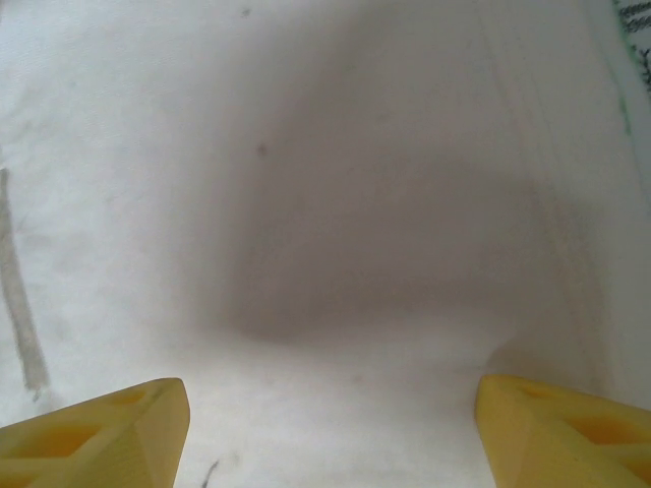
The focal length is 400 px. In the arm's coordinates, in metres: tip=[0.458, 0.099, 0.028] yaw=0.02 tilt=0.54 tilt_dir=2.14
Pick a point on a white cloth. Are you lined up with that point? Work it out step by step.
White cloth: pixel (327, 212)
Where the gripper would land: (346, 378)
Gap right in the picture ≈ -0.004 m
Gap up in the picture ≈ 0.044 m
Picture right, in the arm's axes = (cos(yaw), sin(yaw)) = (cos(0.02), sin(0.02)) = (1.000, 0.020)
Picture up, in the arm's axes = (-sin(yaw), cos(yaw)) = (-0.020, 1.000)
Move = gap right * picture right + gap up * picture up = -0.004 * (1.000, 0.020) + 0.044 * (-0.020, 1.000) = (-0.005, 0.044) m
Goal = tip + move = (0.458, 0.099) + (-0.005, 0.044) = (0.453, 0.143) m
Length of the move = sqrt((-0.005)^2 + 0.044^2) = 0.044 m
Lined up (within 0.02 m)? 0.044 >= 0.02, so no
